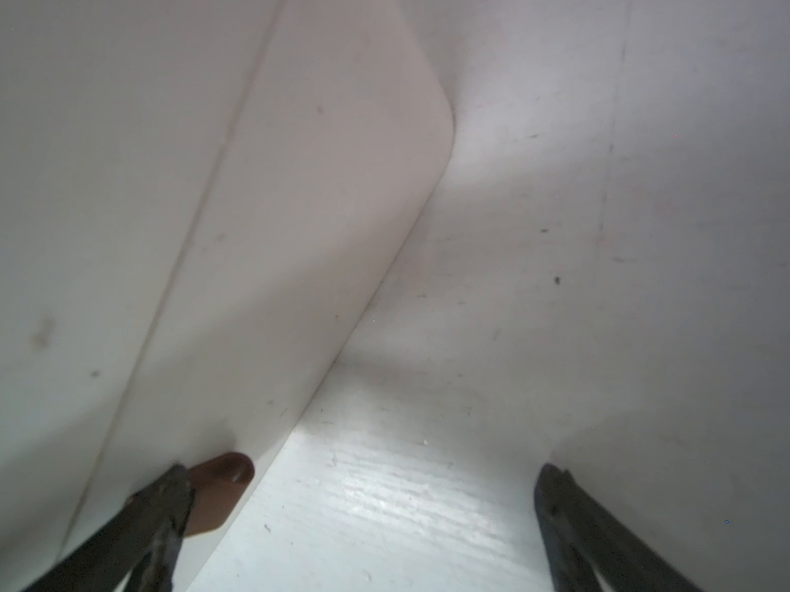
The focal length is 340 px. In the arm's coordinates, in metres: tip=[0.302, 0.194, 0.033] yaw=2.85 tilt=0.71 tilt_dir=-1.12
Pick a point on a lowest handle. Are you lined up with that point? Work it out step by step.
Lowest handle: at (225, 488)
Spot straight below the gripper: (396, 451)
Offset right in the image ≈ -0.037 m
Offset up in the image ≈ -0.004 m
Image right, in the arm's axes = (cos(yaw), sin(yaw)) = (cos(2.85), sin(2.85)) = (-0.958, 0.287)
Image up, in the arm's axes = (-sin(yaw), cos(yaw)) = (-0.287, -0.958)
Move = offset right * image right + offset up * image up = -0.037 * (-0.958, 0.287) + (-0.004) * (-0.287, -0.958) = (0.037, -0.007) m
New position = tip + move = (0.302, 0.194) + (0.037, -0.007) = (0.339, 0.187) m
Length of the move = sqrt(0.037^2 + (-0.007)^2) = 0.038 m
Lined up (within 0.02 m)? 0.038 >= 0.02, so no
